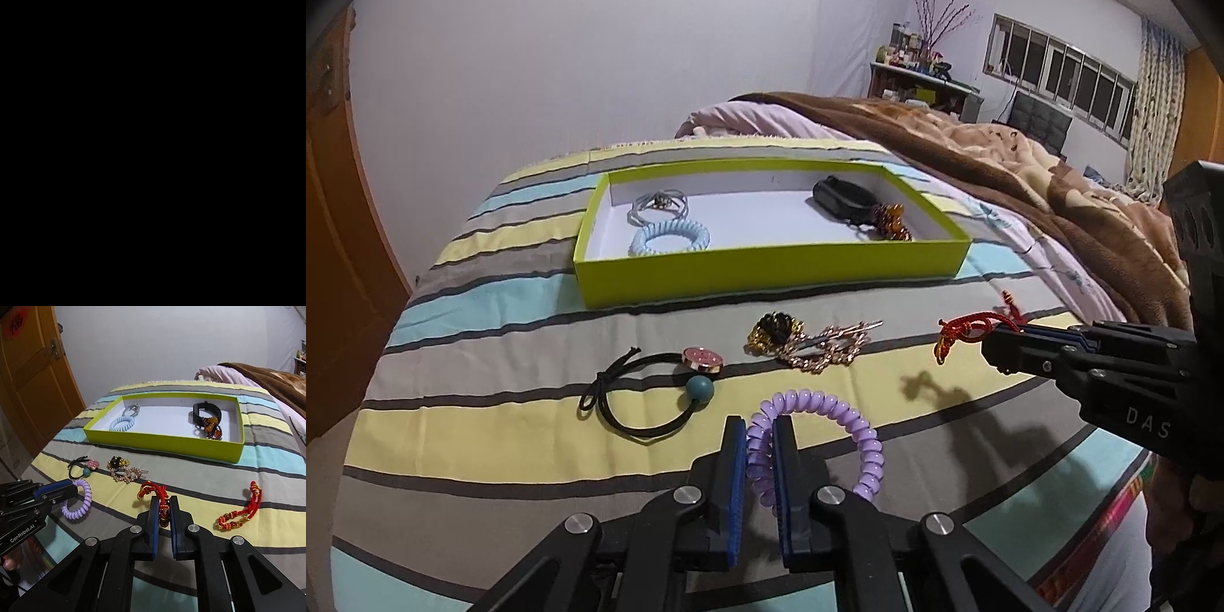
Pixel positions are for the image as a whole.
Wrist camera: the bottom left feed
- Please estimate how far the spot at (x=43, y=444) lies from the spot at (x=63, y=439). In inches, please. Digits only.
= 51.3
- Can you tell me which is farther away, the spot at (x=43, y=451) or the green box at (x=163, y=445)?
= spot at (x=43, y=451)
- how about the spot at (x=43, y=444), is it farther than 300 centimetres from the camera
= No
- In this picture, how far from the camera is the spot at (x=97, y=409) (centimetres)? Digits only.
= 41.6
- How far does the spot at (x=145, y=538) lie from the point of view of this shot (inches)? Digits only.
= 2.8
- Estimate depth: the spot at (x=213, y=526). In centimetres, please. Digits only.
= 12.5
